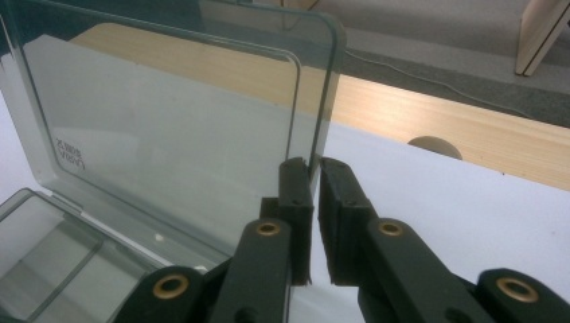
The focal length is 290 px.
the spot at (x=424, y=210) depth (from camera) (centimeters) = 21
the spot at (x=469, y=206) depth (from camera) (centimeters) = 21
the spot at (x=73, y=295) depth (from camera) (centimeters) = 19
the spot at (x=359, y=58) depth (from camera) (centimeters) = 137
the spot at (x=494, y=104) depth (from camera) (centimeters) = 113
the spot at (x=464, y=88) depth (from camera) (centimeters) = 120
